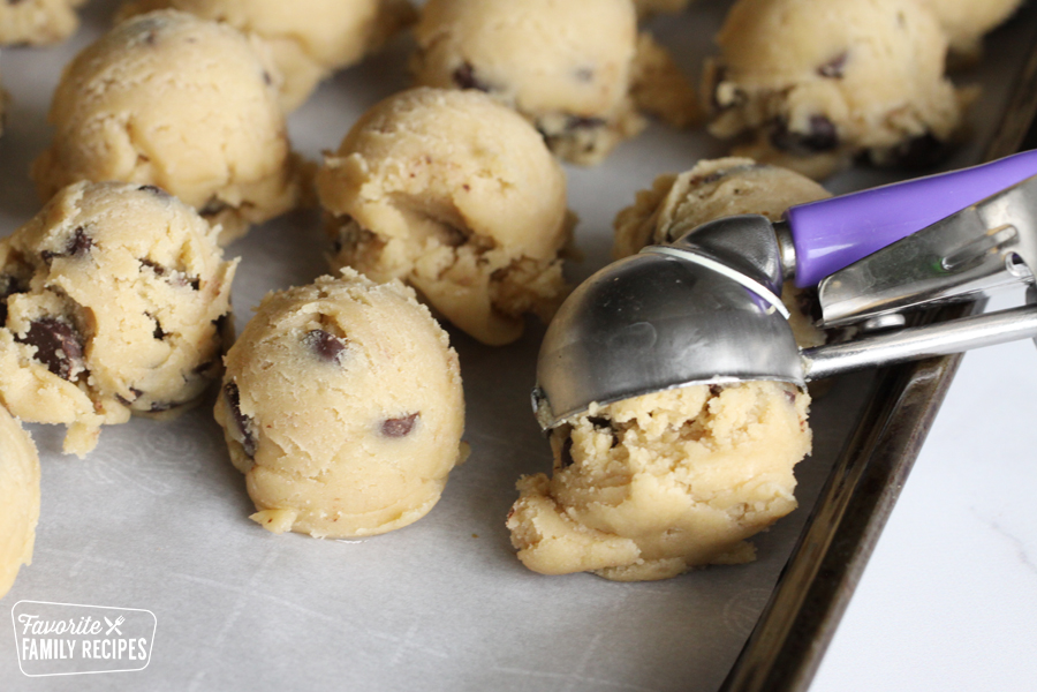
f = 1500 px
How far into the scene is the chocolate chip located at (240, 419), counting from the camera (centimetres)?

Approx. 24.3 cm

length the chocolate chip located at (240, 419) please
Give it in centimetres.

Approx. 1.3 cm

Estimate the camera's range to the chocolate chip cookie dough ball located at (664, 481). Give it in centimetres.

Approx. 23.1 cm

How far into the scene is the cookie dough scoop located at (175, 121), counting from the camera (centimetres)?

Approx. 27.7 cm

